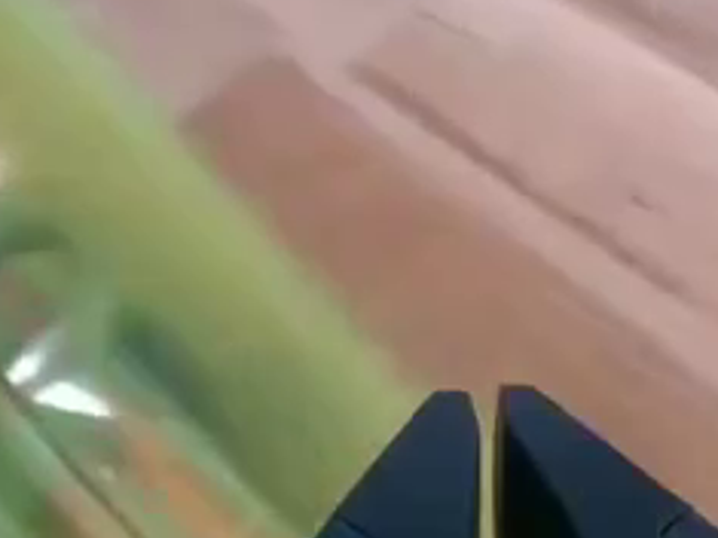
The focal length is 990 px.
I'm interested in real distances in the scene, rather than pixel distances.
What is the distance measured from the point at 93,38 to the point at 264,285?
9.5cm

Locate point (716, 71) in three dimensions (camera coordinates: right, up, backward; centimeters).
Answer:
(7.8, 4.3, -21.2)

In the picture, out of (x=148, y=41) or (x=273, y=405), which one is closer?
(x=273, y=405)

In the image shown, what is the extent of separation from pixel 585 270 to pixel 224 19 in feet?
0.37

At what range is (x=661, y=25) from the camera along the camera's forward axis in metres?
0.22

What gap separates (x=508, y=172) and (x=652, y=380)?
54 mm

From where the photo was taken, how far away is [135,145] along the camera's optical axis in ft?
0.72

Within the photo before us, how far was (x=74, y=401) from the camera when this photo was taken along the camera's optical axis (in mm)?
183

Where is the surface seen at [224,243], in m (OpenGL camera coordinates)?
(-0.027, 0.005, -0.202)

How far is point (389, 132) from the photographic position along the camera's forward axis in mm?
220

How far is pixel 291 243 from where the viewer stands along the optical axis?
0.21m

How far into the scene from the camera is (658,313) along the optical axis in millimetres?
188

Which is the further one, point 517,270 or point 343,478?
point 517,270

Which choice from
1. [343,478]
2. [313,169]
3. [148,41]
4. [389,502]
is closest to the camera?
[389,502]

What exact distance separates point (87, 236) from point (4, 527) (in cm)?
6.0

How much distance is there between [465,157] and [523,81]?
24 millimetres

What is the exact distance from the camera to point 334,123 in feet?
0.73

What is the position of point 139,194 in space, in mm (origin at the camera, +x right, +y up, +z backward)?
(-46, 16, -208)

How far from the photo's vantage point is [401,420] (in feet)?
0.59

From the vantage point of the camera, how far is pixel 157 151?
222 millimetres

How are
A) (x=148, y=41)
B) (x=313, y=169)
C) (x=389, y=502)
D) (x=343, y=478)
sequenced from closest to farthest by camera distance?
(x=389, y=502), (x=343, y=478), (x=313, y=169), (x=148, y=41)

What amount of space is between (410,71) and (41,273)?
0.09m

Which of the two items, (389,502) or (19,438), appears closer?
(389,502)
